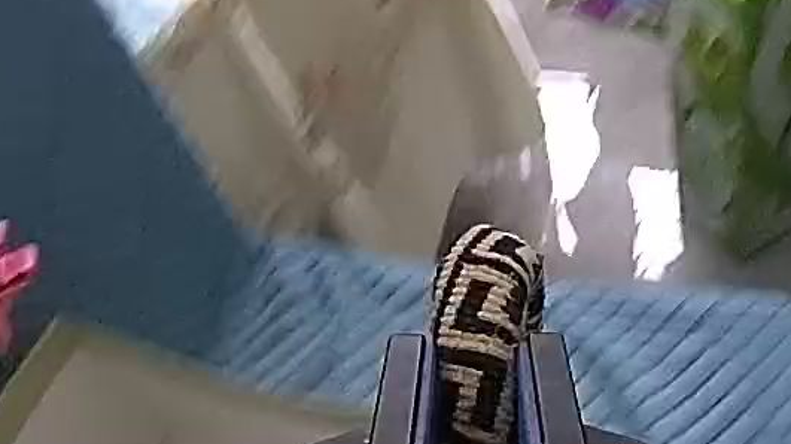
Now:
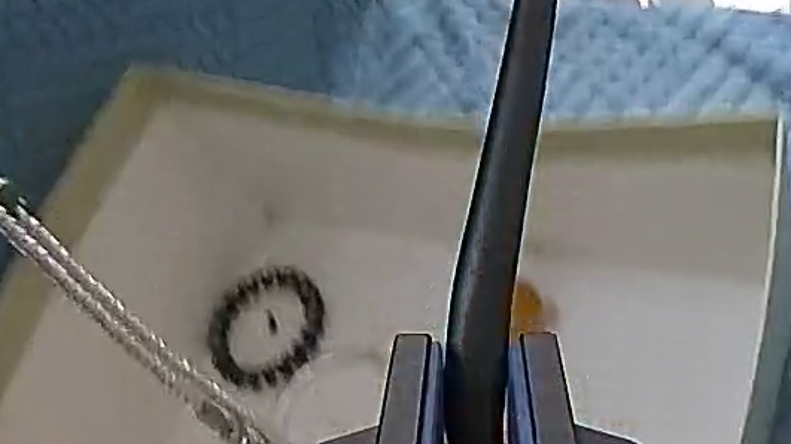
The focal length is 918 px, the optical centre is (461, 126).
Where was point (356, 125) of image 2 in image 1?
[234, 377]
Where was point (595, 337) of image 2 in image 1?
out of view
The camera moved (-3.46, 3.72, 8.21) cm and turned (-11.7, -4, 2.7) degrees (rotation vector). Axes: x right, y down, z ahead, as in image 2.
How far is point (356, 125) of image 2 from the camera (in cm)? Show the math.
Match in image 1: (234, 377)
Lens distortion: too large to triangulate
Depth ≈ 29.2 cm
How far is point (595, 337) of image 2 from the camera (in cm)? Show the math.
Match in image 1: out of view, so can't triangulate
Depth ≈ 32.4 cm
